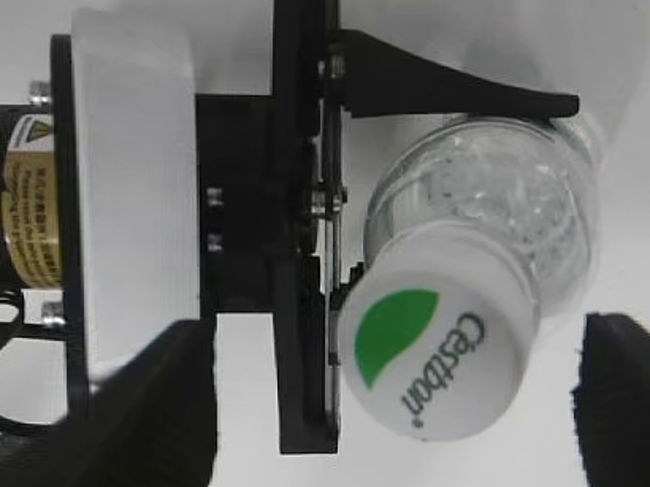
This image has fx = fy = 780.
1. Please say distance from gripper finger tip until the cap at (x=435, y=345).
approximately 0.3 inches
